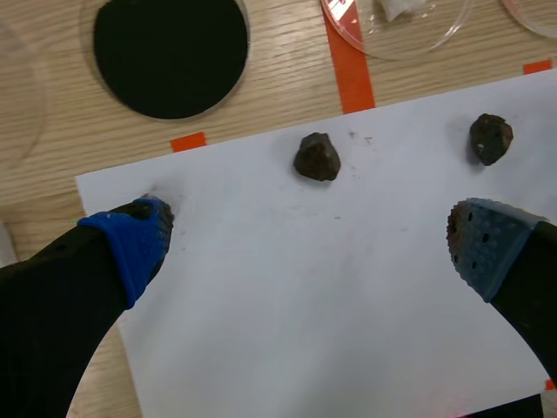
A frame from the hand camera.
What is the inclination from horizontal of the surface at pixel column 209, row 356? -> 0 degrees.
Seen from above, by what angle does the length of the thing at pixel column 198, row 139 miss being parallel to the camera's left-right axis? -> 13 degrees.
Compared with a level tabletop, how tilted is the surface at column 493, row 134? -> 59 degrees.
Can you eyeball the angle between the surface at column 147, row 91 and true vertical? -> 87 degrees.
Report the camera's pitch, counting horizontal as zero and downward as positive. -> 84 degrees.
